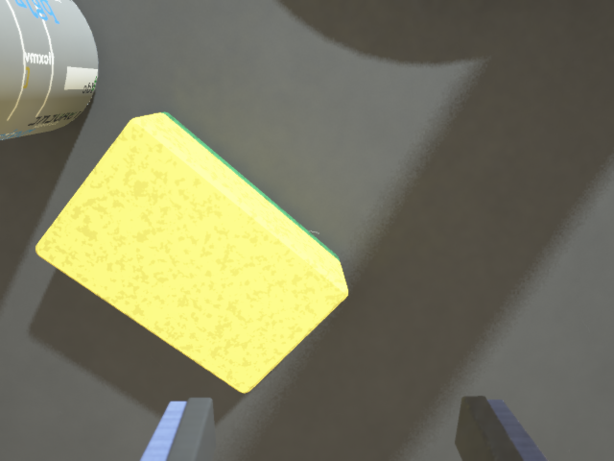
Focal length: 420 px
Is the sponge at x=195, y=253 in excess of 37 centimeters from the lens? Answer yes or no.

No

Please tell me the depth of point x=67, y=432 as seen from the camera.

24.9 centimeters

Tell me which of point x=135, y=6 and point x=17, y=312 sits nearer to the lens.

Point x=135, y=6

